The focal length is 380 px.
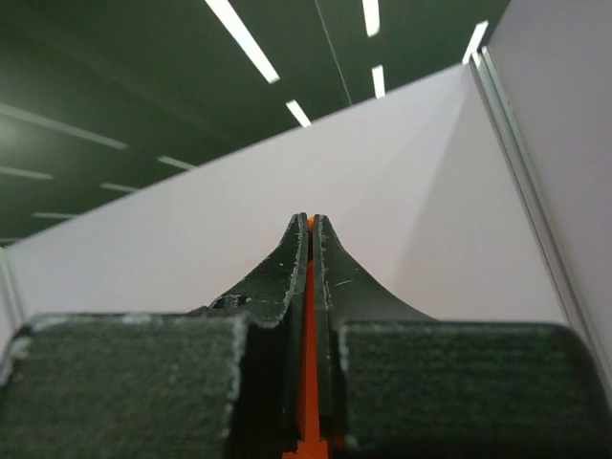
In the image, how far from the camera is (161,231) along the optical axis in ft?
2.78

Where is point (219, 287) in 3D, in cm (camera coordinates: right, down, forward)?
(-18.2, 11.1, 79.5)

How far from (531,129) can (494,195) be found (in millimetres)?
144

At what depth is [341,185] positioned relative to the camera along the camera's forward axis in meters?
0.79

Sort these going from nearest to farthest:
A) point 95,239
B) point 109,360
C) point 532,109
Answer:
1. point 109,360
2. point 532,109
3. point 95,239

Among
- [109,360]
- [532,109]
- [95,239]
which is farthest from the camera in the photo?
[95,239]

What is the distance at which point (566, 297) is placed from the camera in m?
0.65

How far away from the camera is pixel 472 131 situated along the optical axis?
2.506ft

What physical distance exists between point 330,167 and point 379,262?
0.733ft

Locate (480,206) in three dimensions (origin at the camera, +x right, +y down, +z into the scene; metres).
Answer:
(0.340, -0.055, 0.734)

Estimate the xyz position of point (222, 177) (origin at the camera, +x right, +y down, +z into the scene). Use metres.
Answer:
(-0.186, -0.126, 0.843)

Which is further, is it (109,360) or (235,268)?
(235,268)

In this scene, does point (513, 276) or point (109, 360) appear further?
point (513, 276)

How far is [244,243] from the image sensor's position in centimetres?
80.3

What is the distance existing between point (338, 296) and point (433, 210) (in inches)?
28.47

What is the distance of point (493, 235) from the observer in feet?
2.36

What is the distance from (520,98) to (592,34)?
19.6 centimetres

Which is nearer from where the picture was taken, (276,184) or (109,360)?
(109,360)

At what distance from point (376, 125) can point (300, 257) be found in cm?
75.5

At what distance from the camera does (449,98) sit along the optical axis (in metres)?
0.79

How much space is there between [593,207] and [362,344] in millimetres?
635

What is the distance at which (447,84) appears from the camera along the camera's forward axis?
0.79 metres

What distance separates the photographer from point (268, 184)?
818 mm
